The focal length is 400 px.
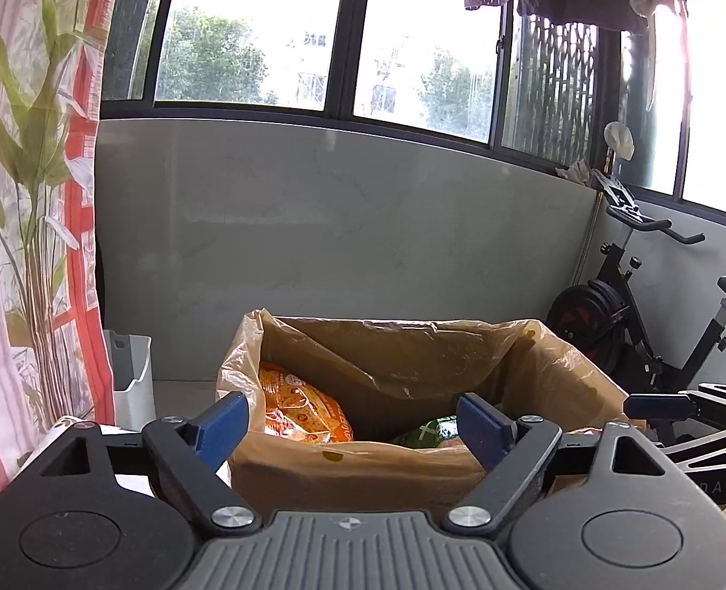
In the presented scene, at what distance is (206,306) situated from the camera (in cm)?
139.2

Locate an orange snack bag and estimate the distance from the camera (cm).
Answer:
(301,413), 30.8 cm

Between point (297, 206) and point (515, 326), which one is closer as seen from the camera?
point (515, 326)

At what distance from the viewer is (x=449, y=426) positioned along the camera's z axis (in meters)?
0.331

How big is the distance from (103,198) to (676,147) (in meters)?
2.480

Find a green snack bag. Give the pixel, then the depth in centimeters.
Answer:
(427, 432), 33.5 centimeters

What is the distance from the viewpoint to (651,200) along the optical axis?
158.5cm

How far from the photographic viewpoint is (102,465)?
0.220 ft

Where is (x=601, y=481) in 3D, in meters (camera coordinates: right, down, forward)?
(0.048, 0.037, 0.063)

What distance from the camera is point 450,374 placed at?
1.295ft

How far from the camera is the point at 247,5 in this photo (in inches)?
46.94

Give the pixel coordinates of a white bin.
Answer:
[131, 381]

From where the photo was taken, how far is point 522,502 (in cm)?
6.8

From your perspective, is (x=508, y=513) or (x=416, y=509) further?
(x=416, y=509)

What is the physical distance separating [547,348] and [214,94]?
1.414m

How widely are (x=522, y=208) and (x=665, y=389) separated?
0.992 metres

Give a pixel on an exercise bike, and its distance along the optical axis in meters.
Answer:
[590,323], 1.534 meters

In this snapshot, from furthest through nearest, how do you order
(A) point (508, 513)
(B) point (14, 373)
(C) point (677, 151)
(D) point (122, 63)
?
(C) point (677, 151)
(D) point (122, 63)
(B) point (14, 373)
(A) point (508, 513)

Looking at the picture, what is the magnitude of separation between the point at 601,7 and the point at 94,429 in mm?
1652

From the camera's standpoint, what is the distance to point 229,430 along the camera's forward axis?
0.377 ft

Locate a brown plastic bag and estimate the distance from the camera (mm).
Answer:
(414,365), 390 mm

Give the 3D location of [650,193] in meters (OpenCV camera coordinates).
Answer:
(1.452, -0.519, 1.599)
